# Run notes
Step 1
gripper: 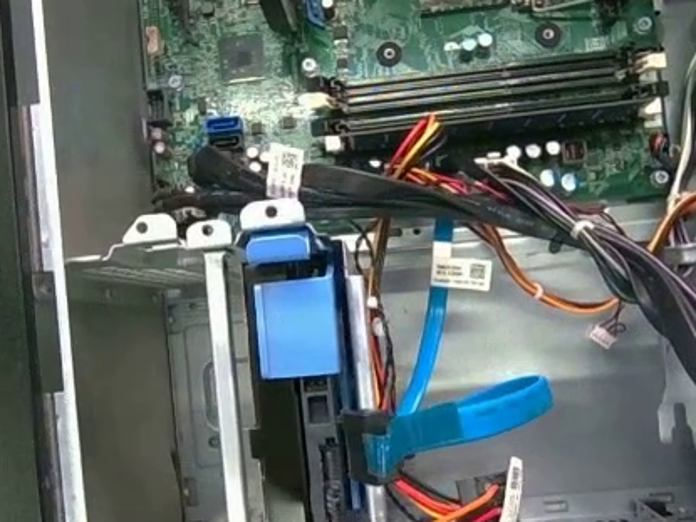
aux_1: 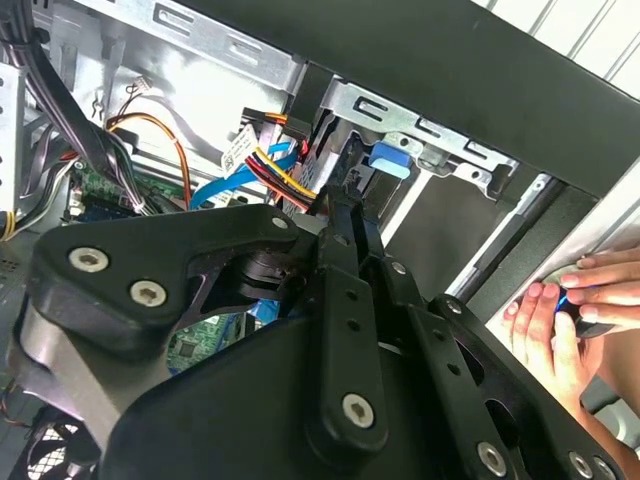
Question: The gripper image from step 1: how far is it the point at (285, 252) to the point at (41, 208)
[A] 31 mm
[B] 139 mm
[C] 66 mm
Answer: [C] 66 mm

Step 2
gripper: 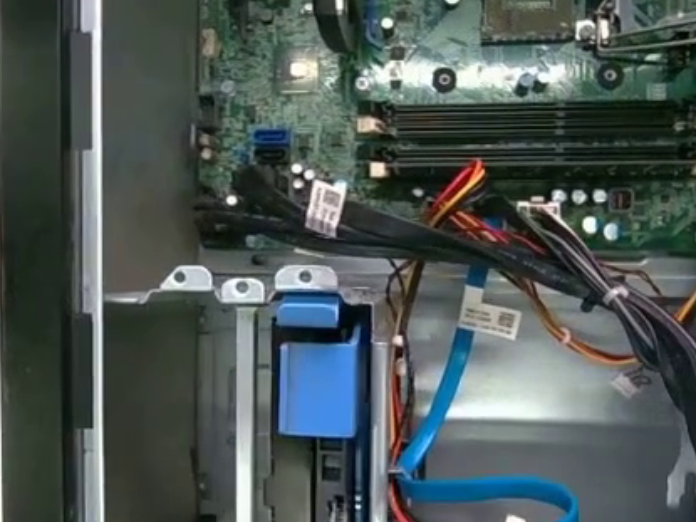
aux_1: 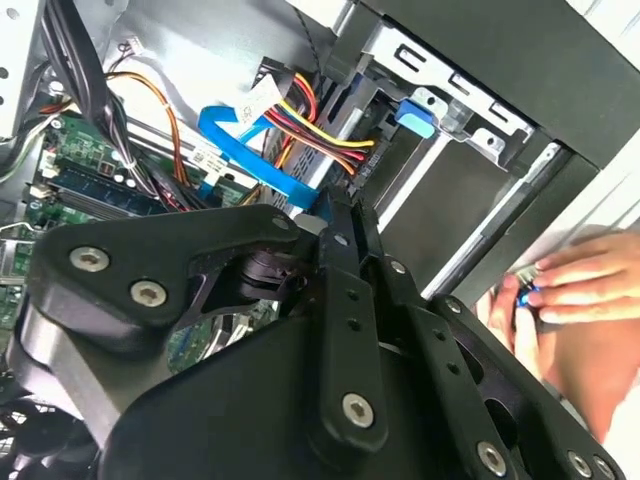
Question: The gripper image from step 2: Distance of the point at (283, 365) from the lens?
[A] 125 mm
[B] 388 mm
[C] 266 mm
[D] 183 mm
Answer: [D] 183 mm

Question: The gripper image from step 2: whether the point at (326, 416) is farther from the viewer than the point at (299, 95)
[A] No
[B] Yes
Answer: [A] No

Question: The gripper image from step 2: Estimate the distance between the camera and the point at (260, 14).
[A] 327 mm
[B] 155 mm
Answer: [A] 327 mm

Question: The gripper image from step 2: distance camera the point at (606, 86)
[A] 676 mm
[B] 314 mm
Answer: [B] 314 mm

